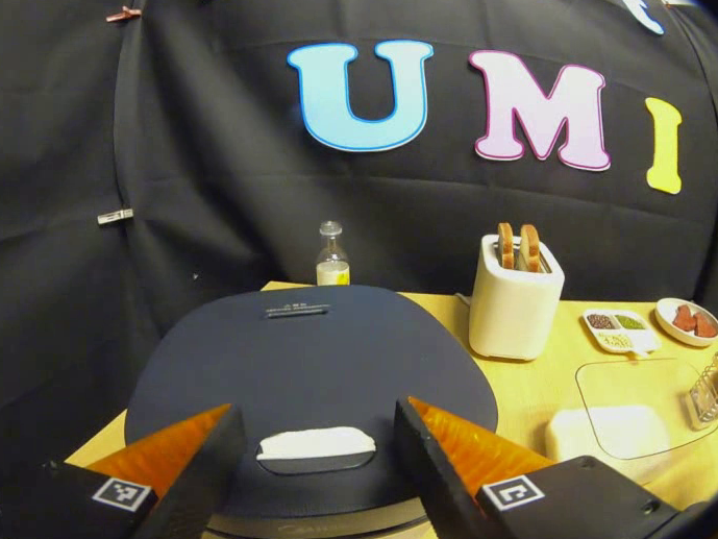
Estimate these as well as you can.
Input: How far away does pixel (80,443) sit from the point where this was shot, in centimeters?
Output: 52.5 centimeters, roughly.
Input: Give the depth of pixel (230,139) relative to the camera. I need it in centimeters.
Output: Depth: 73.1 centimeters.
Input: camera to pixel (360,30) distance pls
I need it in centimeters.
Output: I'd estimate 60.0 centimeters.
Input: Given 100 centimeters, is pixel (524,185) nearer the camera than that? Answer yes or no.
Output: Yes.
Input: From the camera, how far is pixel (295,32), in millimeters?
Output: 620 millimeters from the camera.
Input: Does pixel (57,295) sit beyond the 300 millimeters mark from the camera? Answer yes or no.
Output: Yes.
